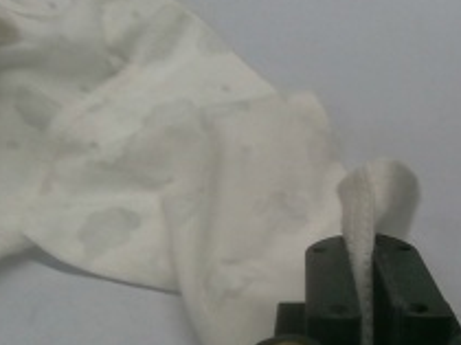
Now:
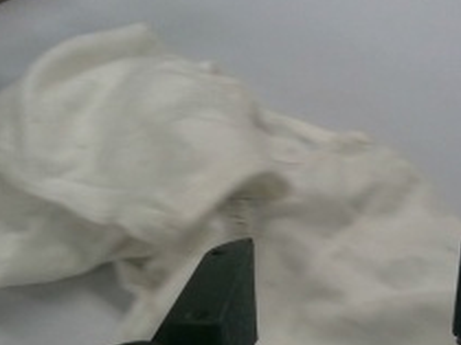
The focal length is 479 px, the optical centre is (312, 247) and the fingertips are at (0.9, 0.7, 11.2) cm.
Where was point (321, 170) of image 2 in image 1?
[70, 15]
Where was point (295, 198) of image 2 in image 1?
[27, 44]
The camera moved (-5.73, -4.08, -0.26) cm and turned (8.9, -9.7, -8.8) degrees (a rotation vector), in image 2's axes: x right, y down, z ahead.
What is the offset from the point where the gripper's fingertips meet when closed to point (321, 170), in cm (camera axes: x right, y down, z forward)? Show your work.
Match in image 1: (70, 15)
Lens distortion: small
Corrected for the turn = (70, 15) rotated by (-8.9, 9.7, 8.8) degrees = (203, 88)
Shift in x = 203 − 321 = -118 px
Pixels from centre = 203 − 312 = -109 px
Depth = (focal length × move right − pixels from centre × move ahead) / shift = (479 × (-5.73) − (-109) × (-0.26)) / (-118) = (-2744.67 − 28.34) / (-118) = -2773.01 / (-118) = 23.5 cm
Right of the camera = (x − centre x) × depth / focal length = (321 − 312) × 23.5 / 479 = 0.4 cm
Down from the camera = (y − centre y) × depth / focal length = (170 − 247) × 23.5 / 479 = -3.8 cm
From the fingertips = (right, down, depth) − fingertips = (0.4, -3.8, 23.5) − (0.9, 0.7, 11.2) = (-0.5, -4.5, 12.3) cm
If I closed now, would that point be between the fingertips? no
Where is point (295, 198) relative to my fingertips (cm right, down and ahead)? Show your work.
Match in image 1: (27, 44)
Lens distortion: small
Corrected for the turn = (27, 44) rotated by (-8.9, 9.7, 8.8) degrees = (163, 108)
Shift in x = 163 − 295 = -132 px
Pixels from centre = 163 − 312 = -149 px
Depth = (focal length × move right − pixels from centre × move ahead) / shift = (479 × (-5.73) − (-149) × (-0.26)) / (-132) = (-2744.67 − 38.74) / (-132) = -2783.41 / (-132) = 21.1 cm
Right of the camera = (x − centre x) × depth / focal length = (295 − 312) × 21.1 / 479 = -0.7 cm
Down from the camera = (y − centre y) × depth / focal length = (198 − 247) × 21.1 / 479 = -2.2 cm
From the fingertips = (right, down, depth) − fingertips = (-0.7, -2.2, 21.1) − (0.9, 0.7, 11.2) = (-1.6, -2.9, 9.9) cm
If I closed now, would that point be between the fingertips? no
